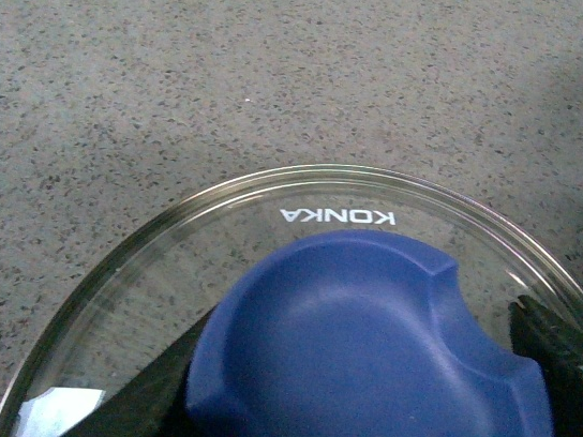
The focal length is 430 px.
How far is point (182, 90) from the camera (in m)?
0.186
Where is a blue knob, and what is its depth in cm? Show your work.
Pixel: (346, 356)
Edge pixels: (196, 349), (504, 349)
Apparent size = 504 - 196 = 308 px
Physical size ≈ 5.4 cm
Distance from the camera = focal length × physical size / apparent size = 430 × 5.4 / 308 = 7.5 cm
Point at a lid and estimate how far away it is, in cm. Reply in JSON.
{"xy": [179, 265], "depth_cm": 13.5}
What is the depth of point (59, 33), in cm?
20.5
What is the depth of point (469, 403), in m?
0.073
